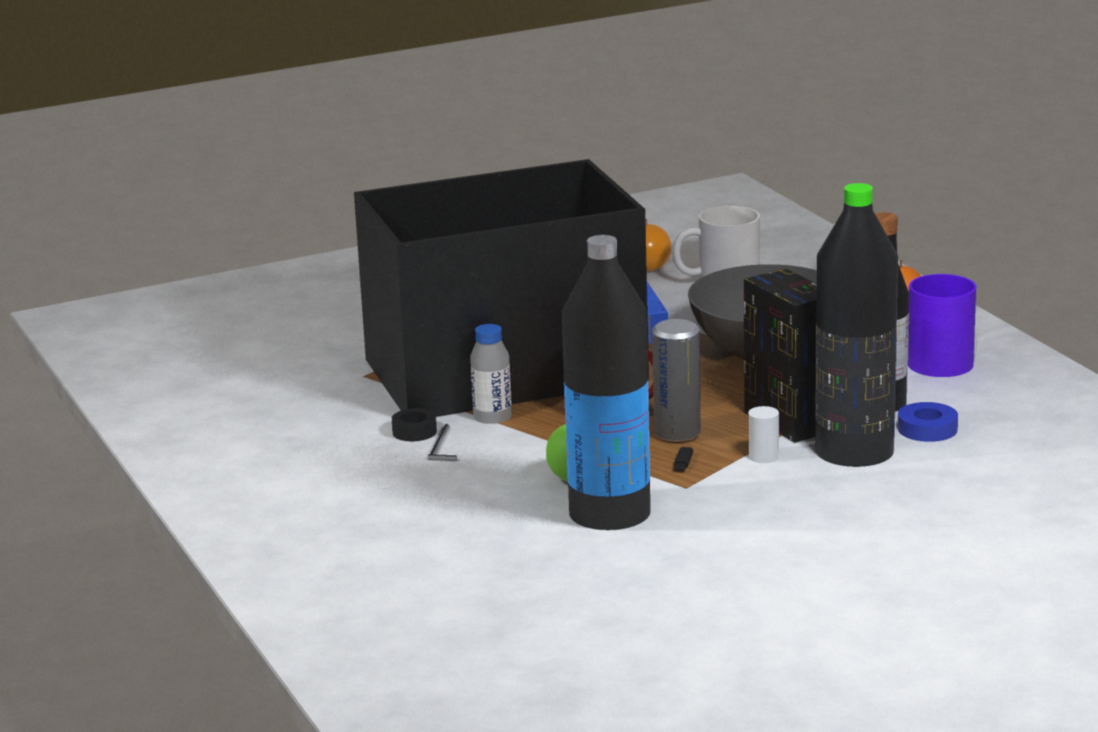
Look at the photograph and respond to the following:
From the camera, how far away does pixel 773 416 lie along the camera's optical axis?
2.725m

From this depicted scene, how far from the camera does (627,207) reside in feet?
9.564

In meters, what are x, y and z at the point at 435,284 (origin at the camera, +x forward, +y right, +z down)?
(2.824, -0.130, -0.094)

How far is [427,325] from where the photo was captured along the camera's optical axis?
2.840 metres

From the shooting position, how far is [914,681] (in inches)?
90.48

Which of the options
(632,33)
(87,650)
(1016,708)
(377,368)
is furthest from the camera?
(632,33)

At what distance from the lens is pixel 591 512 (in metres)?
2.601

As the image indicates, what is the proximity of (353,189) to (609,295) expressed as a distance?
13.057 ft

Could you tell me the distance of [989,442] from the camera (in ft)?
9.086

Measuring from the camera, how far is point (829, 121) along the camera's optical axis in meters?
6.819

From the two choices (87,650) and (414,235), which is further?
(87,650)

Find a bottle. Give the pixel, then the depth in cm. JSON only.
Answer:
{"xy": [606, 395], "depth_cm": 254.3}

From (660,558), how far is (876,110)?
4.521 metres

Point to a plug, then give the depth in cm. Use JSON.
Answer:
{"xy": [683, 459], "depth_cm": 273.7}

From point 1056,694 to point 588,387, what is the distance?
1.906 ft

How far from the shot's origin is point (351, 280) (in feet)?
10.845

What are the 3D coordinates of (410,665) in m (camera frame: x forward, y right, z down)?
(2.359, -0.133, 0.287)

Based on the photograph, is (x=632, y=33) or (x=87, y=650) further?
(x=632, y=33)

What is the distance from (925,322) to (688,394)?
33.6cm
